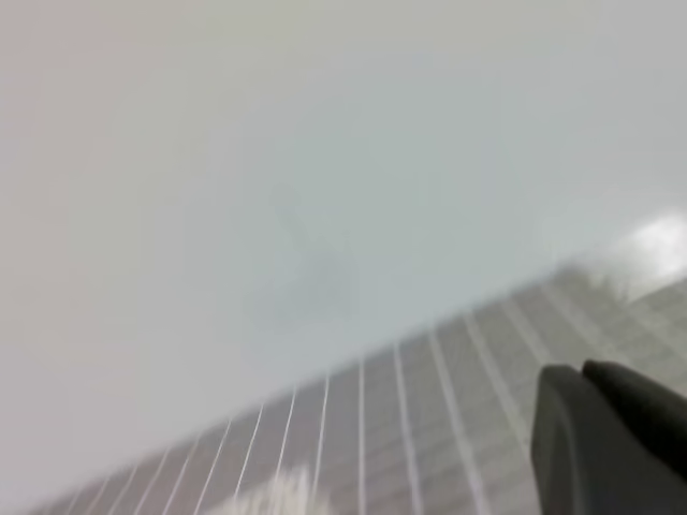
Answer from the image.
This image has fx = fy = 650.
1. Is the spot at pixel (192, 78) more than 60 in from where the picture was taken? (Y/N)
N.
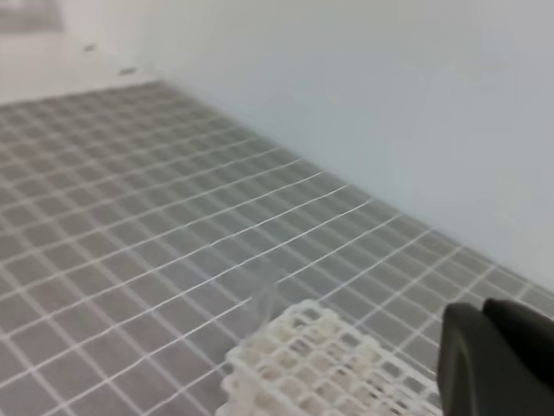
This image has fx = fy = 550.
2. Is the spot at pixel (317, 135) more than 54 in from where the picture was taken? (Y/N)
N.
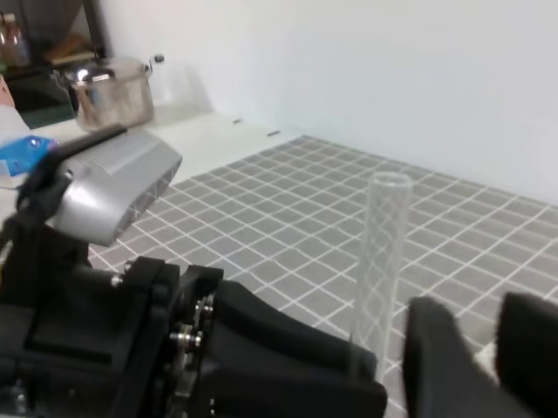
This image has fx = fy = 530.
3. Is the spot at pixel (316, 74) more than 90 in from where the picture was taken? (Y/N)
N.
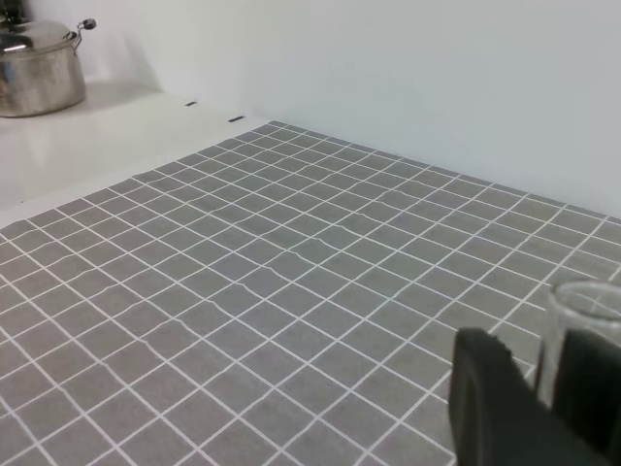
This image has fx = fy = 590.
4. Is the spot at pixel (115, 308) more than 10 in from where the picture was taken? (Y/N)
Y.
